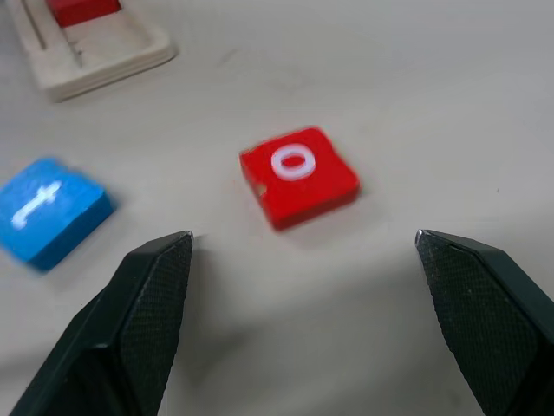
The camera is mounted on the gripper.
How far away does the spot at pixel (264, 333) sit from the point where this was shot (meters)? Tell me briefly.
Around 0.088 m.
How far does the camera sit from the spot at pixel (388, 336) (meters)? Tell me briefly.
Estimated at 0.087 m.
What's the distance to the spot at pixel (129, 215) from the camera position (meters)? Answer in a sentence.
The spot at pixel (129, 215) sits about 0.111 m away.
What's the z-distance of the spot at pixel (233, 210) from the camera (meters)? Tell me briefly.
Around 0.111 m.
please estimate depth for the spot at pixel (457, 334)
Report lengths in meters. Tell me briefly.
Close to 0.079 m.
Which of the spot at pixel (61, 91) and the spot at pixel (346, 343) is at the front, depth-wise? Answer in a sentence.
The spot at pixel (346, 343) is nearer.
